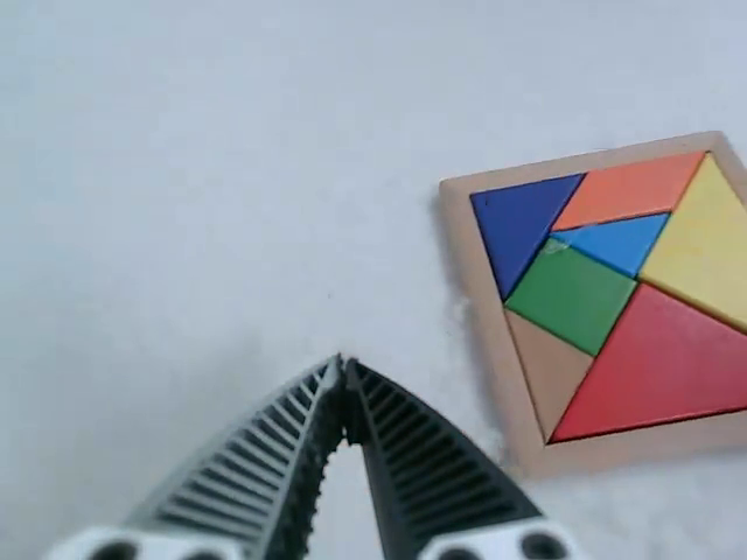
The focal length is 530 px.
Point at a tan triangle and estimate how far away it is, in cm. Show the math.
Position in the image: (556, 366)
Endpoints: (525, 376), (590, 355)
Span in the image = sqrt((590 - 525)^2 + (376 - 355)^2) = 68 px
Actual span: about 2.4 cm
Depth = focal length * actual span / span in the image = 530 * 2.4 / 68 = 18.7 cm
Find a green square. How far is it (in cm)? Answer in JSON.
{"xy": [569, 294], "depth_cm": 19.4}
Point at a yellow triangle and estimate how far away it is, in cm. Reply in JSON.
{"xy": [696, 263], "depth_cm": 19.5}
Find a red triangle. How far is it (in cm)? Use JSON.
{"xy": [670, 364], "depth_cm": 18.1}
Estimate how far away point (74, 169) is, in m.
0.264
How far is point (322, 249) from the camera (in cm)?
22.3
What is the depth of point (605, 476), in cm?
16.8
